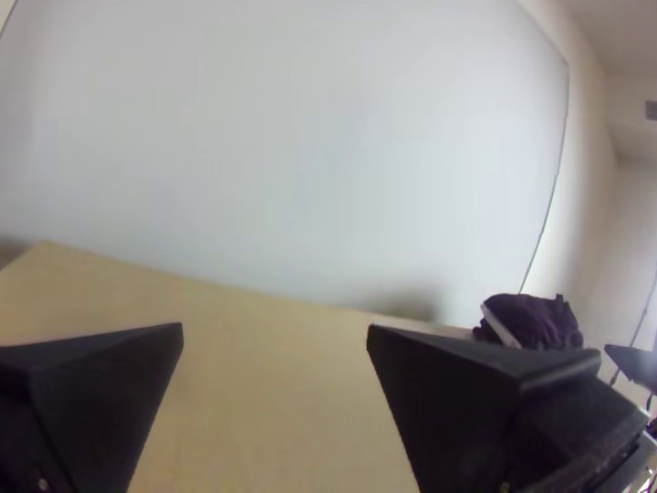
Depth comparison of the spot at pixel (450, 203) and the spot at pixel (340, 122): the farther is the spot at pixel (450, 203).
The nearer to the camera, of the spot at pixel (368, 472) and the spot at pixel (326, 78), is the spot at pixel (368, 472).
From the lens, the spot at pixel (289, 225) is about 699 millimeters away.
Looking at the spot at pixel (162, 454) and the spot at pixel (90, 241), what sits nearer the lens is the spot at pixel (162, 454).
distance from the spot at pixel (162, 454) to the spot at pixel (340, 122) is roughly 679 millimeters
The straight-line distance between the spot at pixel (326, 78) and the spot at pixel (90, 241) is 631 millimeters.
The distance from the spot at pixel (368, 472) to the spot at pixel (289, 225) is 539 millimeters.
